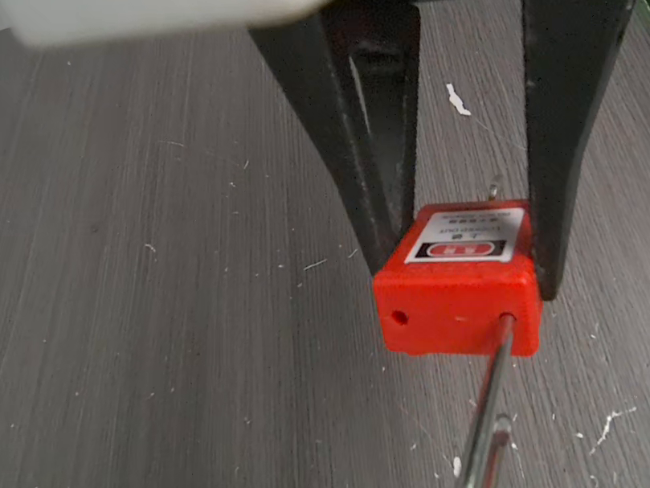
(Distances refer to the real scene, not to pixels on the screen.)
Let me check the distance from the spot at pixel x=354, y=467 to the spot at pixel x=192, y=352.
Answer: around 136 millimeters
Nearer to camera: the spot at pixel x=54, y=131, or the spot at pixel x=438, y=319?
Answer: the spot at pixel x=438, y=319
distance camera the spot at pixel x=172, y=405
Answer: around 362 millimeters
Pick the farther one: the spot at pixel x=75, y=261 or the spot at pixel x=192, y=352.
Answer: the spot at pixel x=75, y=261
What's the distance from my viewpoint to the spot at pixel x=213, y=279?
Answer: around 396 millimeters
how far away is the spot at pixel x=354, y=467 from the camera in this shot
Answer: around 296 millimeters
